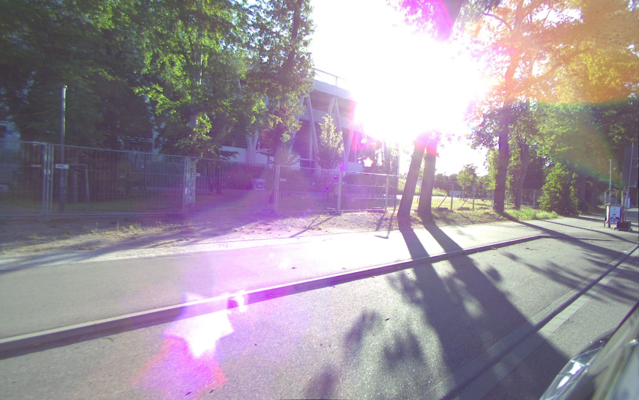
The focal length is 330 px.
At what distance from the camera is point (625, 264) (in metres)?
7.87

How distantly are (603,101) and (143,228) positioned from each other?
35.8 m

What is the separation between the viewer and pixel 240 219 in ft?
36.9

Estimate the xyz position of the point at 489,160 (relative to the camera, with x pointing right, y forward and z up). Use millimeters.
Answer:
(11175, 21228, 2221)

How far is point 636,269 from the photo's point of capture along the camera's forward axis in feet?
23.9

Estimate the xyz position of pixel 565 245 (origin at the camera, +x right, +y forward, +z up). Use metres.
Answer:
(7.70, 10.14, -1.46)

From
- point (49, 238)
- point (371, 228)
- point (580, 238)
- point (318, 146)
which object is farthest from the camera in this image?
point (318, 146)

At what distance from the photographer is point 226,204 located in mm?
16683

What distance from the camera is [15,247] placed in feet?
18.9

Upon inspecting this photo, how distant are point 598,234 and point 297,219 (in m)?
11.8

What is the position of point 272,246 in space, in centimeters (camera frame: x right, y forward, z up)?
(-91, 704, -103)

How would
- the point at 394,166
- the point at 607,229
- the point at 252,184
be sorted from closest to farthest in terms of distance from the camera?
the point at 607,229, the point at 394,166, the point at 252,184

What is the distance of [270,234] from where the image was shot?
8.61m

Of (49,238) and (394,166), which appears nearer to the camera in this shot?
(49,238)

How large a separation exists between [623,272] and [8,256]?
11.5 meters

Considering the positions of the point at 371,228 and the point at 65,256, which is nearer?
the point at 65,256

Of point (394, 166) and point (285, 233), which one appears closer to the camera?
point (285, 233)

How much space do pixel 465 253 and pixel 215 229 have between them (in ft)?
20.4

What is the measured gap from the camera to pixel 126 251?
591cm

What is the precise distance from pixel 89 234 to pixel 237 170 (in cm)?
4597

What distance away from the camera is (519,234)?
11.6 m

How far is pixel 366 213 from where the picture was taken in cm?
1568

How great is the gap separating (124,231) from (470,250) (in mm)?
8403
